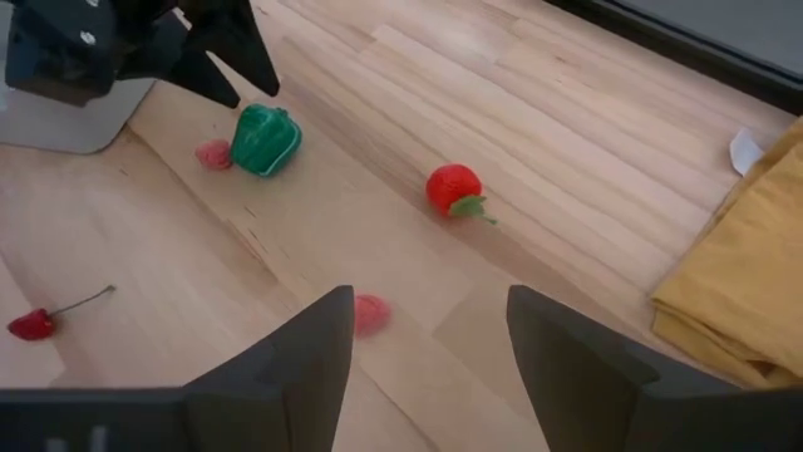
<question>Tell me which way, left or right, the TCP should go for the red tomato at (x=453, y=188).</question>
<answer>right</answer>
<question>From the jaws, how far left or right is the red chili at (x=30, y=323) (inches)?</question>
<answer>left: 10.4 inches</answer>
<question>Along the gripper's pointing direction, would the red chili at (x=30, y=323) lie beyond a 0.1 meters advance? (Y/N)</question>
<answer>Y</answer>
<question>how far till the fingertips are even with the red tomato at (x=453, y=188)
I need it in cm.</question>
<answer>18.5 centimeters</answer>
